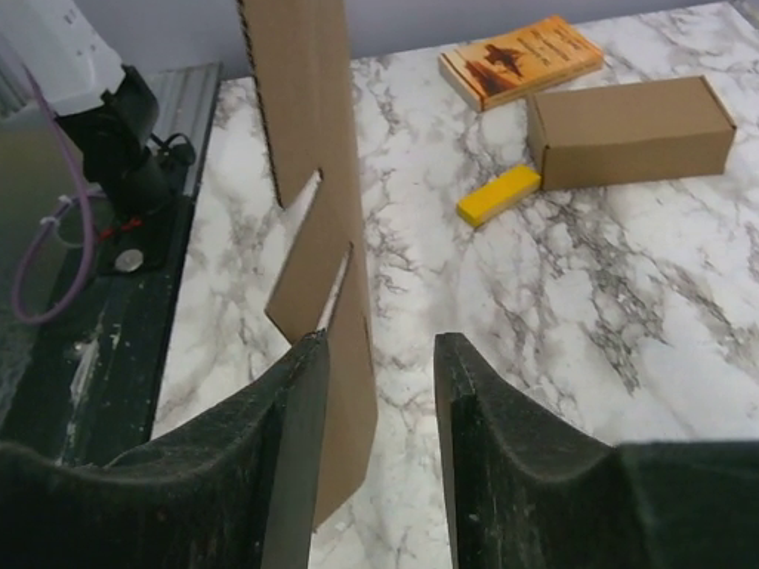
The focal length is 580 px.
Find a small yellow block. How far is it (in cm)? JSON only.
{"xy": [515, 185], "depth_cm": 57.7}
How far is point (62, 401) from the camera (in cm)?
49.0
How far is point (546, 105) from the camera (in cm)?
59.4
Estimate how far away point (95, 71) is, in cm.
50.3
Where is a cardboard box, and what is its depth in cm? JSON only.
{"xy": [653, 130], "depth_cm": 55.1}
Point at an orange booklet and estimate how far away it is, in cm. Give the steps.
Pixel: (491, 71)
Edge pixels: (453, 85), (584, 38)
Size in the image = √((584 − 453)² + (85 − 38)²) = 139 px
Real size ≈ 17.8 cm
Depth = focal length × real size / size in the image = 580 × 17.8 / 139 = 74.3 cm
